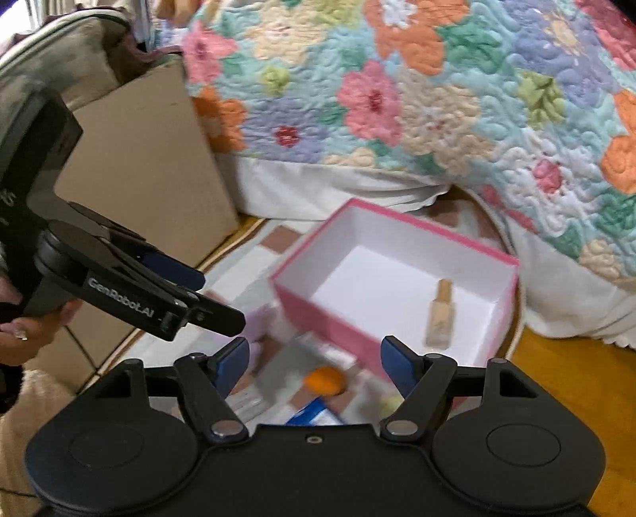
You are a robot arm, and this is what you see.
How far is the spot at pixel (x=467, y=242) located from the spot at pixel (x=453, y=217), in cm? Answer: I get 14.6 centimetres.
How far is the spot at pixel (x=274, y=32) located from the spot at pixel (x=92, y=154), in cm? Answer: I get 37.2 centimetres.
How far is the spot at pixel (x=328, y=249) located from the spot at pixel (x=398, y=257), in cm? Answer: I get 12.3 centimetres.
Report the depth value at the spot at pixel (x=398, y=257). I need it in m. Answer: It's about 0.492 metres away.
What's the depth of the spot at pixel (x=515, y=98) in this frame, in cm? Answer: Depth: 22.1 centimetres.
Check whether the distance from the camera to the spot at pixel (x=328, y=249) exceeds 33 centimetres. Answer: yes
